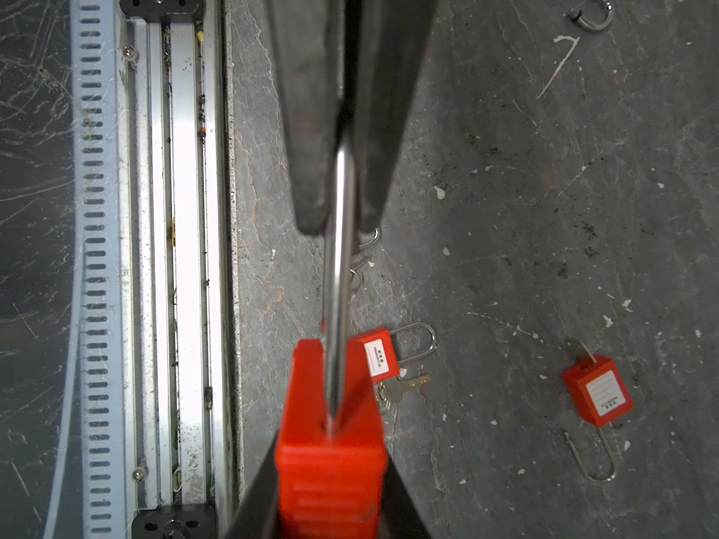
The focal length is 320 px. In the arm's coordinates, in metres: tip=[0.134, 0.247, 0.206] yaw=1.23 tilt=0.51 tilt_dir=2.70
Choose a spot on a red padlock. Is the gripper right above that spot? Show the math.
Red padlock: pixel (601, 397)
Spot straight below the gripper: (323, 445)
Offset right in the image ~ 0.256 m
Offset up in the image ~ -0.054 m (measured parallel to the ground, though from here the point appears above the landing spot)
Image right, in the arm's axes = (cos(yaw), sin(yaw)) = (cos(1.23), sin(1.23)) = (0.334, 0.942)
Image up, in the arm's axes = (-sin(yaw), cos(yaw)) = (-0.942, 0.334)
Move = offset right * image right + offset up * image up = 0.256 * (0.334, 0.942) + (-0.054) * (-0.942, 0.334) = (0.136, 0.223) m
Target = tip + move = (0.134, 0.247) + (0.136, 0.223) = (0.270, 0.470) m
Length of the move = sqrt(0.136**2 + 0.223**2) = 0.261 m
Lined up (within 0.02 m)? 0.261 >= 0.02, so no
